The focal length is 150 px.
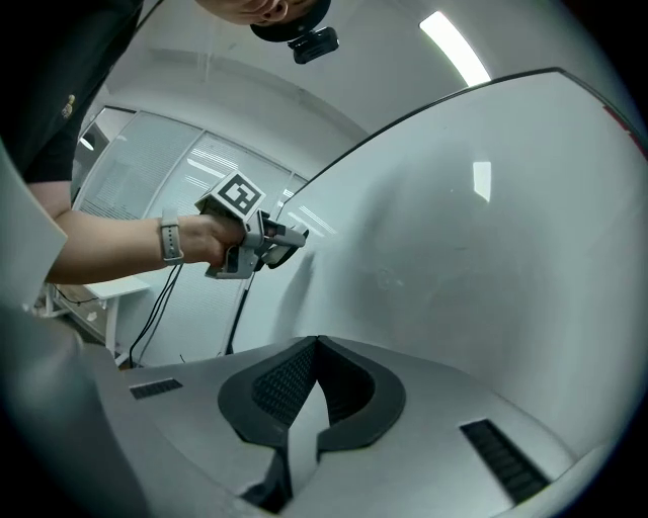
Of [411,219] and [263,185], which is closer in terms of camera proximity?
[411,219]

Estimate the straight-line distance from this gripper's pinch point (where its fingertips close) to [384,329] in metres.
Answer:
0.093

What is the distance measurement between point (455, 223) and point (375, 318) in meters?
0.141

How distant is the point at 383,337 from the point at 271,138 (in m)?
1.934

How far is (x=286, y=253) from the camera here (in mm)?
301

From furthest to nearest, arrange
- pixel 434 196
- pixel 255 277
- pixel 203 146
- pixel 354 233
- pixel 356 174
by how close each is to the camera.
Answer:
pixel 203 146 → pixel 255 277 → pixel 356 174 → pixel 354 233 → pixel 434 196

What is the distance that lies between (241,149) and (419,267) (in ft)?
5.513

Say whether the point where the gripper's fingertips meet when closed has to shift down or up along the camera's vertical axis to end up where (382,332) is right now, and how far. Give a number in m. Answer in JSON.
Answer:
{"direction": "down", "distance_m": 0.033}

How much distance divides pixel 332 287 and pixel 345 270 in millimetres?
38

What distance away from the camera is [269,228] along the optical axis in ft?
0.867

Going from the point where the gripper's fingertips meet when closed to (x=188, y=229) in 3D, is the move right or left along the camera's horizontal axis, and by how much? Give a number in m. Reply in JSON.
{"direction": "left", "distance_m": 0.191}

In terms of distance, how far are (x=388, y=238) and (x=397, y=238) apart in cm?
1.4

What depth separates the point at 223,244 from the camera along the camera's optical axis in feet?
0.705

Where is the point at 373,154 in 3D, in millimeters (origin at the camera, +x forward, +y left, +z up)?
(317, -115, 242)

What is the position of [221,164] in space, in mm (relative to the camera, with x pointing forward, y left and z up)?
(1092, 921, 813)

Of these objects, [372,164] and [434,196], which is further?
[372,164]

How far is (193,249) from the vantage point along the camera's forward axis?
0.603ft

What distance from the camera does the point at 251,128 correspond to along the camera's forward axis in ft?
4.107

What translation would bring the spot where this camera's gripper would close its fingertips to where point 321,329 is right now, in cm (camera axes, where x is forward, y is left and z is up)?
(12.8, -0.2, -6.7)

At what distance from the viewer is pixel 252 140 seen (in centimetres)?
127.1

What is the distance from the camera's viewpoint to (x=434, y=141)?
18.5cm

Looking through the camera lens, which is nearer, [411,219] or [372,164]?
[411,219]

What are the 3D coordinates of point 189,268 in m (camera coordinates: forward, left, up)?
(0.928, 1.010, -0.098)

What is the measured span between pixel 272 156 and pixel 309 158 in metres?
0.431

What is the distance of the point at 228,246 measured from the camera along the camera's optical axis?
0.727 ft

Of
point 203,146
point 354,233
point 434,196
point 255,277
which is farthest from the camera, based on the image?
point 203,146

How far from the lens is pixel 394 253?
0.185m
